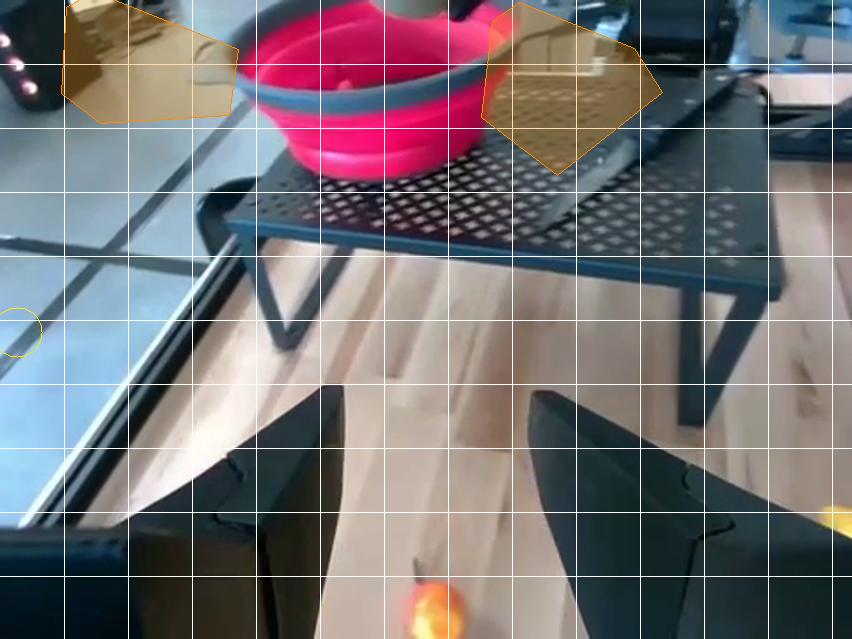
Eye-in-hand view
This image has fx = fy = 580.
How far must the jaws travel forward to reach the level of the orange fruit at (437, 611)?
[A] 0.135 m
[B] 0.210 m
[A]
